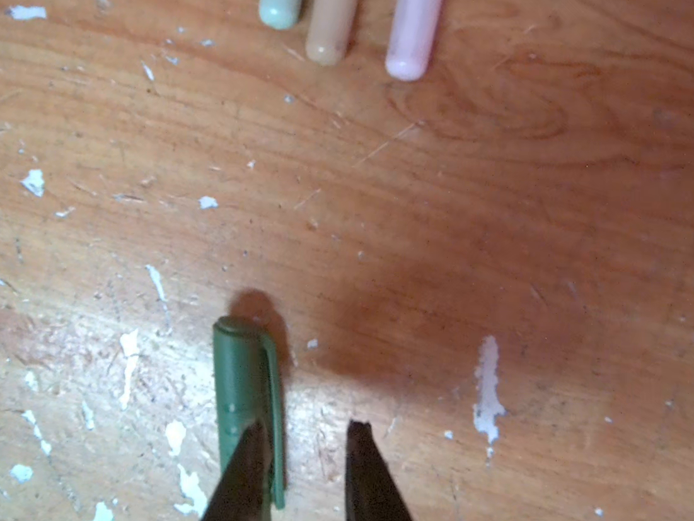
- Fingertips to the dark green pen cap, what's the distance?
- 29 mm
